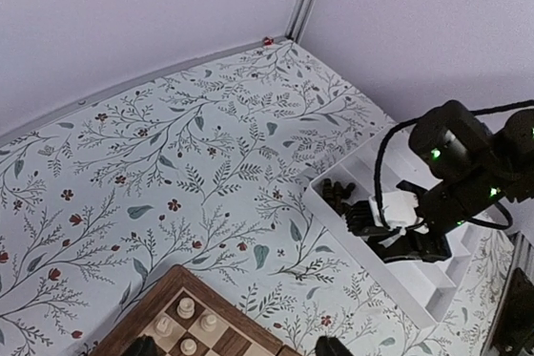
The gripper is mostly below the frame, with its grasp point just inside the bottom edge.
(1) On which side, left or right, of the fingers is the white tray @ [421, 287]?
Solution: Right for the white tray.
(2) How far from the camera would you say the white tray is?
Solution: 16.0in or so.
